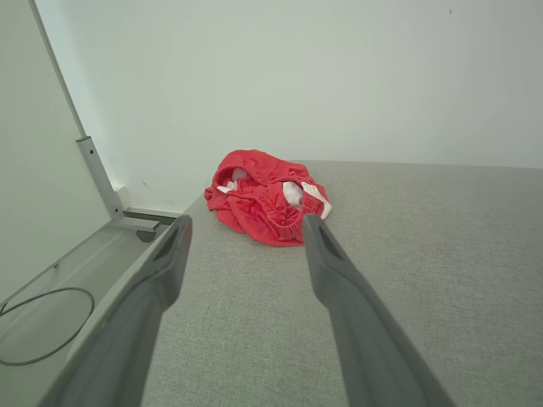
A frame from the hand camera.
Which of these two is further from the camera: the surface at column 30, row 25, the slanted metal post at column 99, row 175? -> the slanted metal post at column 99, row 175
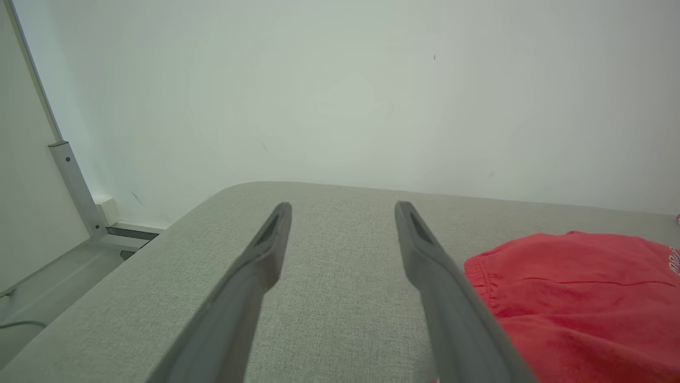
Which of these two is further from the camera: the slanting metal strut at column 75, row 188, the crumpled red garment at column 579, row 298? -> the slanting metal strut
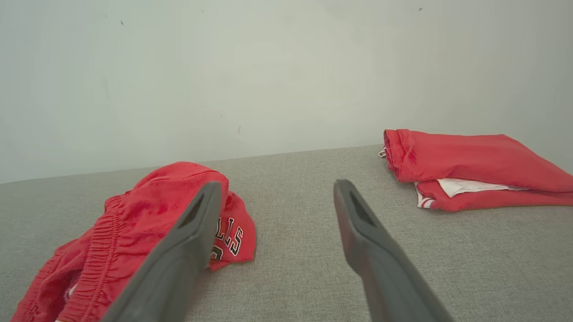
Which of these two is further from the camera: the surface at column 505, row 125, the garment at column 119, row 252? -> the surface at column 505, row 125
